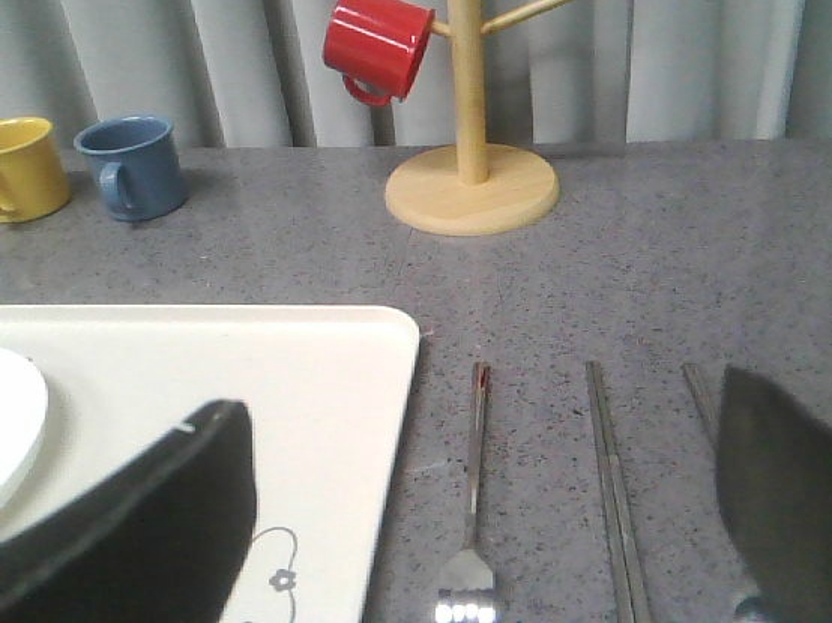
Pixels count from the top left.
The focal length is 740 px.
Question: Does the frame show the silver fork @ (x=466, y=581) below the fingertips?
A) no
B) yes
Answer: B

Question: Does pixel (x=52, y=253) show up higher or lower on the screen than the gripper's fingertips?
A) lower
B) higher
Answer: B

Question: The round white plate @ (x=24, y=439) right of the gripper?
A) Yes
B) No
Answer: B

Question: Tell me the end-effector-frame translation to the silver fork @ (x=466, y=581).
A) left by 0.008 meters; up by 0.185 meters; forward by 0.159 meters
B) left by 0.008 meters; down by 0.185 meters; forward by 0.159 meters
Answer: B

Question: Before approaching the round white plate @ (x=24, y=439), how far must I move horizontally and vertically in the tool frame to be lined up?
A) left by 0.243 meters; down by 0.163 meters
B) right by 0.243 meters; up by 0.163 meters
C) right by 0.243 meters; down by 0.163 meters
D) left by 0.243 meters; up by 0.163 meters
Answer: A

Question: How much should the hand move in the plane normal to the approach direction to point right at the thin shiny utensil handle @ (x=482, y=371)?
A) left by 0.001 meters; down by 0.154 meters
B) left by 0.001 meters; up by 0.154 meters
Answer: A

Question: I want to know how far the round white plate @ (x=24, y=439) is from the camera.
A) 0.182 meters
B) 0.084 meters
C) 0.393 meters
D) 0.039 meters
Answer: C

